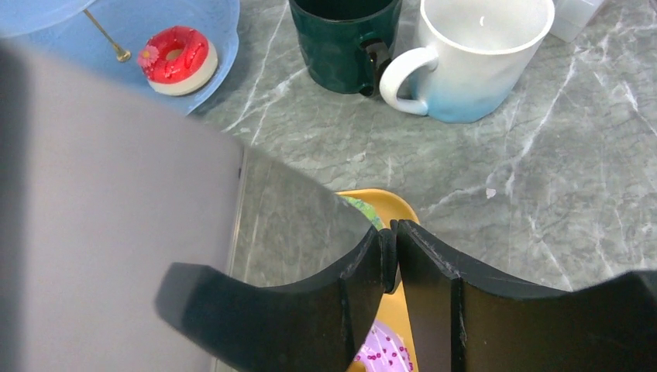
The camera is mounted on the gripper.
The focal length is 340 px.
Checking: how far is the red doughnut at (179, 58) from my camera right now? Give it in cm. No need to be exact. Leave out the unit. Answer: 30
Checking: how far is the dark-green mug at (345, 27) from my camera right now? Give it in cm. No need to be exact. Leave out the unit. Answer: 23
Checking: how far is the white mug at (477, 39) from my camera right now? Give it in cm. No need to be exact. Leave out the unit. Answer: 27
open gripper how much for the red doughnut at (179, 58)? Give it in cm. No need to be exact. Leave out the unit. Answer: 6
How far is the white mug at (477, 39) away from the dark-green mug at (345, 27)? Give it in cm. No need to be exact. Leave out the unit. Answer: 11
